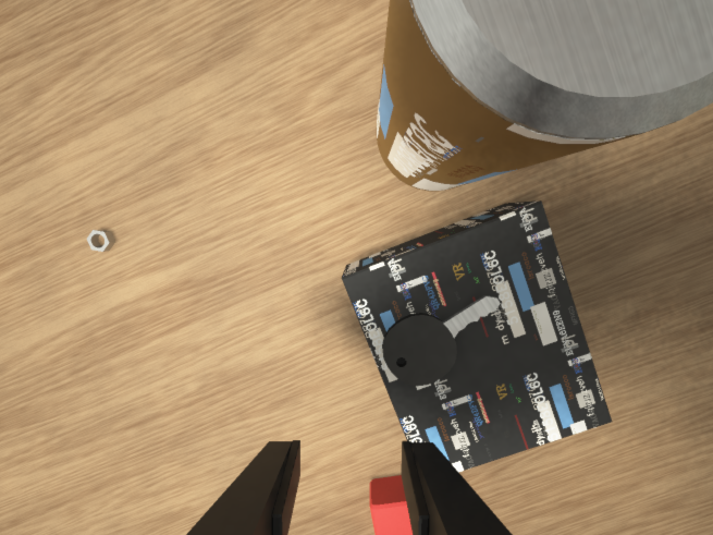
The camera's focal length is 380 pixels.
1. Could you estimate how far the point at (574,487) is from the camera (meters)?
0.200 m from the camera.
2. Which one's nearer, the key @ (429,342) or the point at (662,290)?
Looks like the key @ (429,342).
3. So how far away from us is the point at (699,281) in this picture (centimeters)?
Somewhere near 18.3 cm.
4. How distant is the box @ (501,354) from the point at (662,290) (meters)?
Approximately 0.098 m.
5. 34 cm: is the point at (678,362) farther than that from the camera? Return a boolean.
false
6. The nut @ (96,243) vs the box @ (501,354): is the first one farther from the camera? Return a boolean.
true
